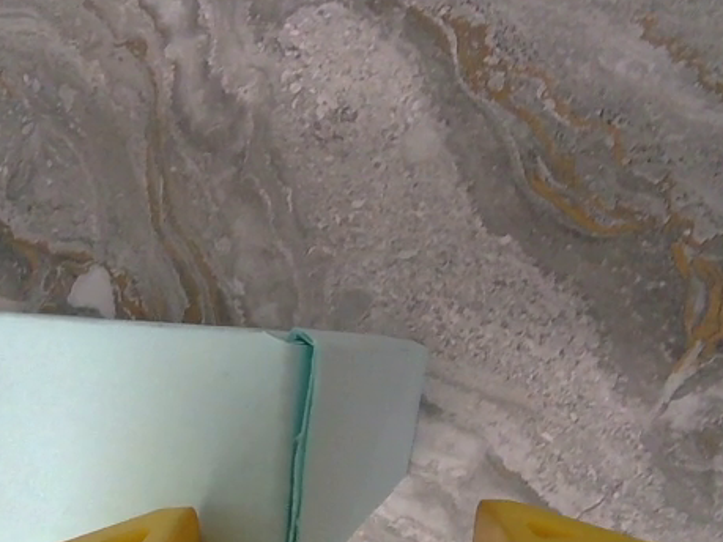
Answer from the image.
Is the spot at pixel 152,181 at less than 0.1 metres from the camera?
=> no
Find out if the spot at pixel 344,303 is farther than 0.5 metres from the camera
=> no
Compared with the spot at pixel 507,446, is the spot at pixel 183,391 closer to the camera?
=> yes
